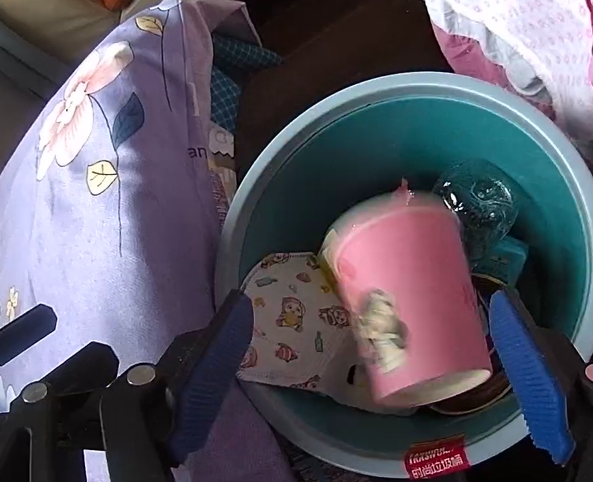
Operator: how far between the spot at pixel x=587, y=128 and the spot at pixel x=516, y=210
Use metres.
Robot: 0.081 metres
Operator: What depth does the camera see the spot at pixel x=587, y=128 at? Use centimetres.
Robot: 20.0 centimetres
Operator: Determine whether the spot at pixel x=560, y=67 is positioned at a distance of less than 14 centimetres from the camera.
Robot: No
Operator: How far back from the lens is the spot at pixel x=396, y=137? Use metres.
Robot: 0.276 metres
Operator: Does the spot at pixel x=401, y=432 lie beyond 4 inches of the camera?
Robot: Yes
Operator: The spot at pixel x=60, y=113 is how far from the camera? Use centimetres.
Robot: 37.7 centimetres
